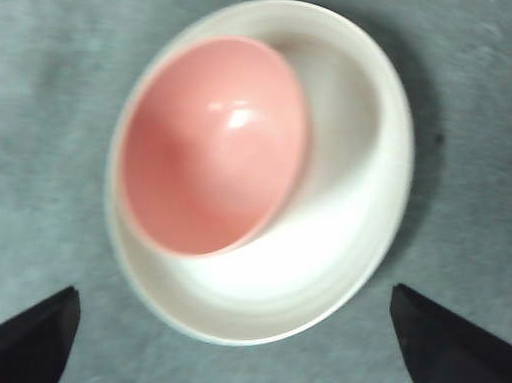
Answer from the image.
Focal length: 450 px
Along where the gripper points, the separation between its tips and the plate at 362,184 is 13 cm.
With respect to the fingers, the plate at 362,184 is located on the right.
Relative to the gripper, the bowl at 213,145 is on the left.
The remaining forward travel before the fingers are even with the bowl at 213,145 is 18 cm.
